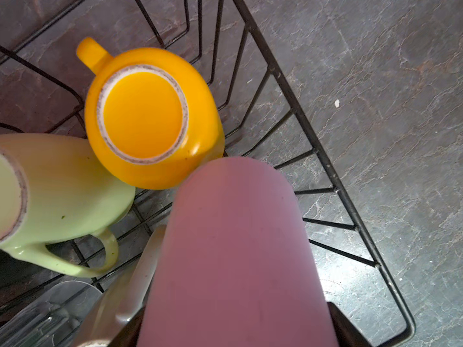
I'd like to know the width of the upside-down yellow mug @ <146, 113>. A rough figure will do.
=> 8 centimeters
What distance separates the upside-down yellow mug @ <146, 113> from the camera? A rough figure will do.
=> 12 centimeters
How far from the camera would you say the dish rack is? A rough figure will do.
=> 13 centimeters
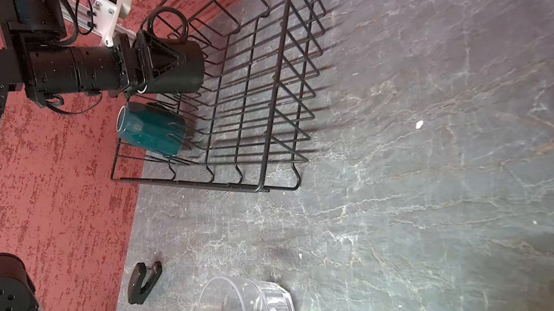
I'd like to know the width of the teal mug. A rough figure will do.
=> 8 centimeters
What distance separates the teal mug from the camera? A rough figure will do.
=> 53 centimeters
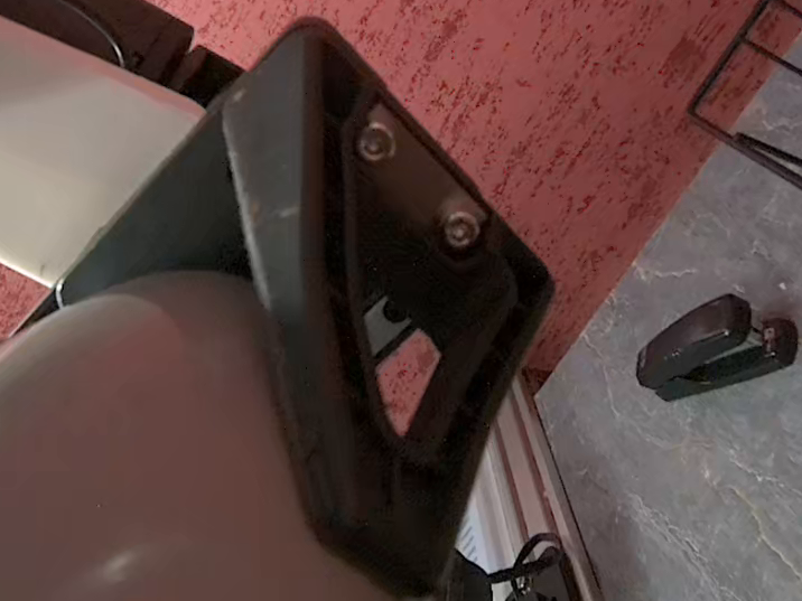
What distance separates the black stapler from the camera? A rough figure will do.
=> 46 centimeters
